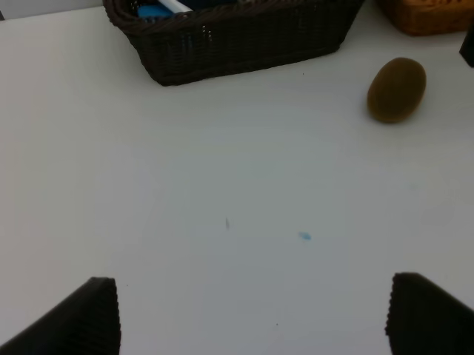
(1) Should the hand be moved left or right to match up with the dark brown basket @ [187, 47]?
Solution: Left
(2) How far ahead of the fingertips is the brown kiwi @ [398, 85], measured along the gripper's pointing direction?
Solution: About 36.2 centimeters
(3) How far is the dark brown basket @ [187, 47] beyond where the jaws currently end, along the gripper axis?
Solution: About 38.6 centimeters
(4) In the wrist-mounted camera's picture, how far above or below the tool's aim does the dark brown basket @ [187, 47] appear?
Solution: Up by 1.8 centimeters
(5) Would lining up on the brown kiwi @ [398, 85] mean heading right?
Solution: Yes
